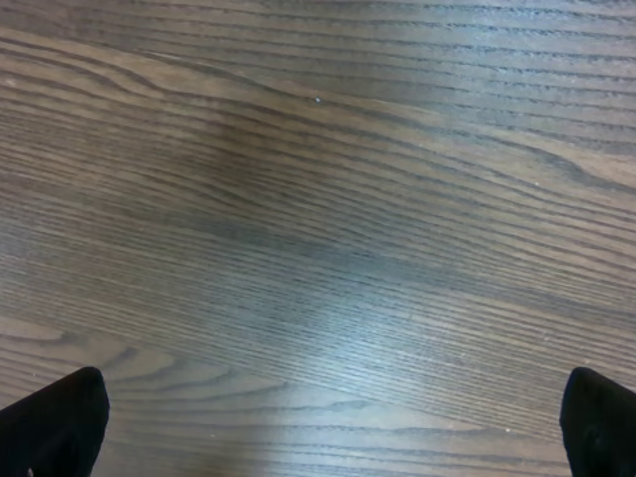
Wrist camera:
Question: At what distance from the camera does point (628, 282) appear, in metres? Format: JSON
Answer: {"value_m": 0.206}

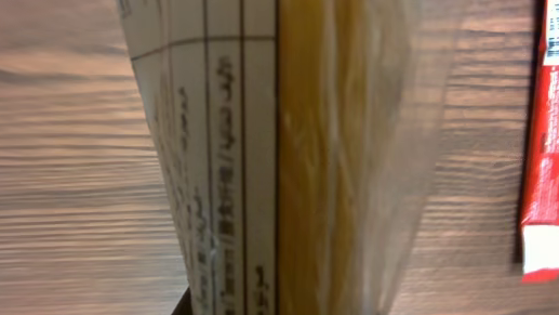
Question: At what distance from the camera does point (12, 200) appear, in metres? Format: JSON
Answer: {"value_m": 0.181}

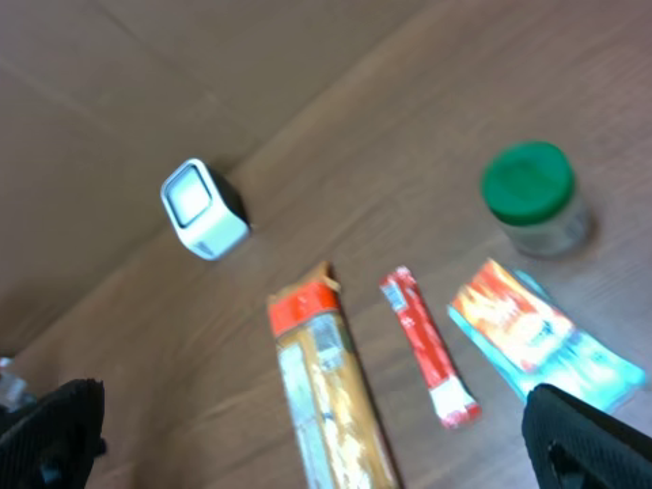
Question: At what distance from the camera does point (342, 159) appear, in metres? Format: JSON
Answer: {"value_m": 0.591}

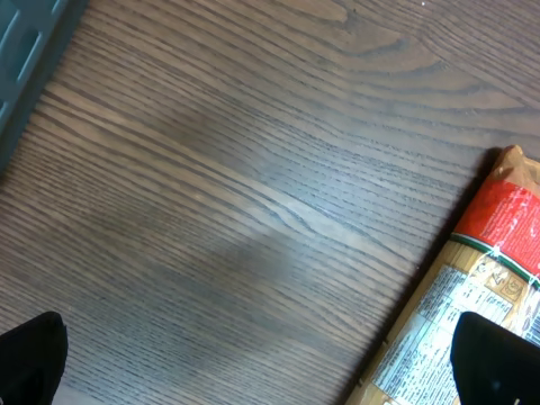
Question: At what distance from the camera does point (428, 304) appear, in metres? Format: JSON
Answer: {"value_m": 0.213}

